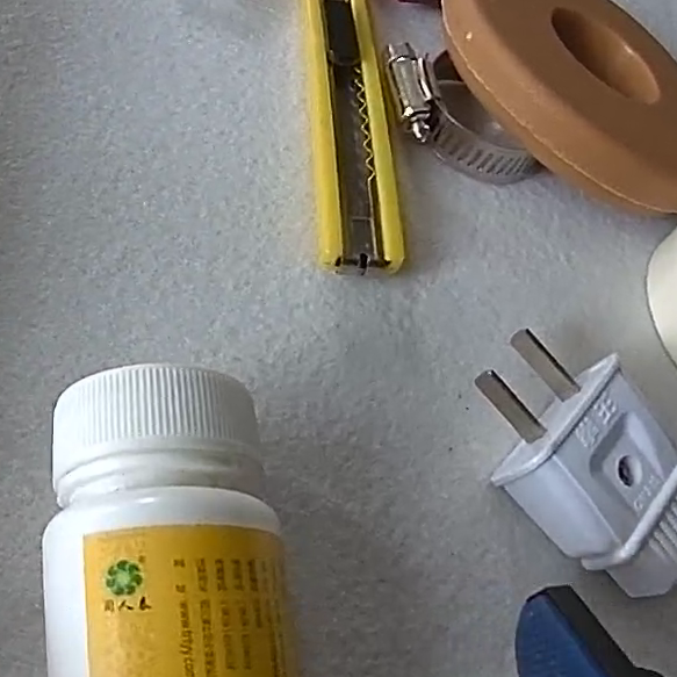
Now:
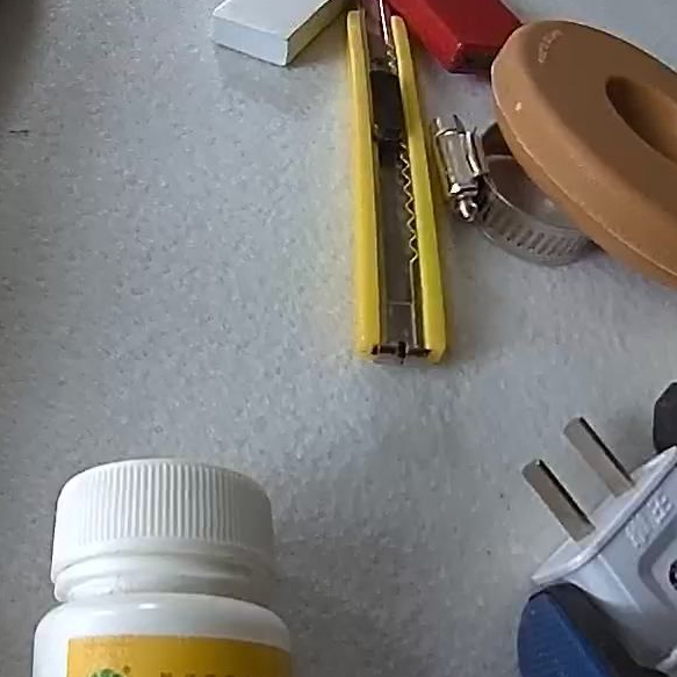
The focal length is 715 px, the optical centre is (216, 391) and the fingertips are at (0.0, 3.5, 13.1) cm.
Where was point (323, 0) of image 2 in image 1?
out of view
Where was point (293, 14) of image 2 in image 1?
out of view
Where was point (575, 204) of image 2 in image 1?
[523, 128]
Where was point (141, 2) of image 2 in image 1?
out of view
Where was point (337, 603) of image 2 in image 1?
[314, 499]
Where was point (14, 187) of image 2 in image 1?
out of view
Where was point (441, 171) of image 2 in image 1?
[395, 95]
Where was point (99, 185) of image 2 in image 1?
[64, 111]
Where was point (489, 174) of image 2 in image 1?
[440, 98]
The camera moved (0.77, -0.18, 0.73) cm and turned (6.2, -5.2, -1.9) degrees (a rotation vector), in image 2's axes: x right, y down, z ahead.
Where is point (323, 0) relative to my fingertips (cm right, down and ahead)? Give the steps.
Same point in image 1: out of view, so can't triangulate
Depth: about 17.1 cm
Right of the camera: about 2.9 cm
Down from the camera: about -10.6 cm
From the fingertips = (right, down, depth) - fingertips = (2.9, -10.6, 17.1) - (0.0, 3.5, 13.1) = (2.9, -14.1, 4.0) cm
Would closing now pinch that exact spot? no
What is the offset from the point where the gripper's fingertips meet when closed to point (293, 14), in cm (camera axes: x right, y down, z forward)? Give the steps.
Same point in image 1: out of view, so can't triangulate
Depth: about 16.7 cm
Right of the camera: about 2.0 cm
Down from the camera: about -9.8 cm
From the fingertips = (right, down, depth) - fingertips = (2.0, -9.8, 16.7) - (0.0, 3.5, 13.1) = (2.0, -13.3, 3.6) cm
Would closing now pinch that exact spot? no
